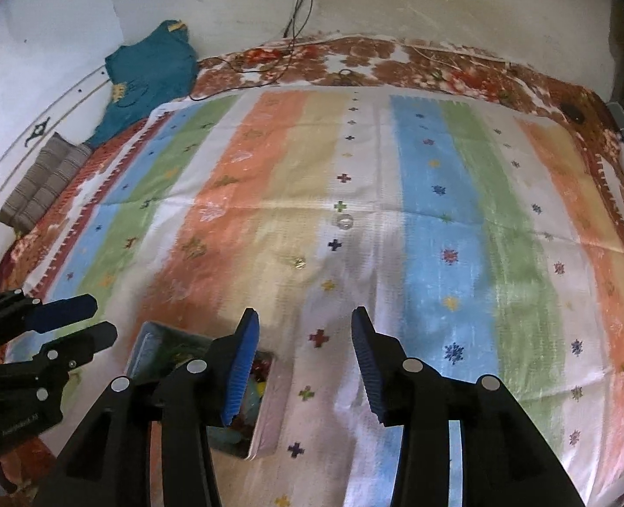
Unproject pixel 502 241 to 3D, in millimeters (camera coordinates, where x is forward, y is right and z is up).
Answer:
(292, 256, 16)

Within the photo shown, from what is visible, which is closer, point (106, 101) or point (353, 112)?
point (353, 112)

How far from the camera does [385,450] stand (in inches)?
7.29

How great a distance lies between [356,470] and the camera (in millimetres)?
174

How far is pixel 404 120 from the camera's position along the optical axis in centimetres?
46.5

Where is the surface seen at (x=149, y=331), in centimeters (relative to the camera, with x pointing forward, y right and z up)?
(22.0, -16.0, -7.7)

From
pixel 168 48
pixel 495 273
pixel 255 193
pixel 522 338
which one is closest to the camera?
pixel 522 338

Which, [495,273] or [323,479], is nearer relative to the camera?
[323,479]

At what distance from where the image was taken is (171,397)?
0.206 feet

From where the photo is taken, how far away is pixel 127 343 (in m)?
0.265

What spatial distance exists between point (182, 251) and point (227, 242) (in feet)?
0.230

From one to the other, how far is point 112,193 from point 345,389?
59.1cm

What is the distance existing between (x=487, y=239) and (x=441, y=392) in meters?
0.307

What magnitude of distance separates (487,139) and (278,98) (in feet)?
1.582

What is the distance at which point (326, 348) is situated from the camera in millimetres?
252

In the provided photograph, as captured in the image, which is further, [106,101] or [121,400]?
[106,101]

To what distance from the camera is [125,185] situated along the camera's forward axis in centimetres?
46.8

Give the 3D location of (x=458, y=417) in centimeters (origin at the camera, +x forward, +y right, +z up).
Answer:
(6.1, 4.5, -5.0)

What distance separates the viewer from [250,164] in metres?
0.432

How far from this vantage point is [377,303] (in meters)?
0.272

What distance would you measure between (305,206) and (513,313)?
0.300 metres

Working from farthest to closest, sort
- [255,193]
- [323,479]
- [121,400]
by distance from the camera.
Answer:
[255,193], [323,479], [121,400]

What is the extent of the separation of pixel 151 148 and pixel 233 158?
28.5 centimetres
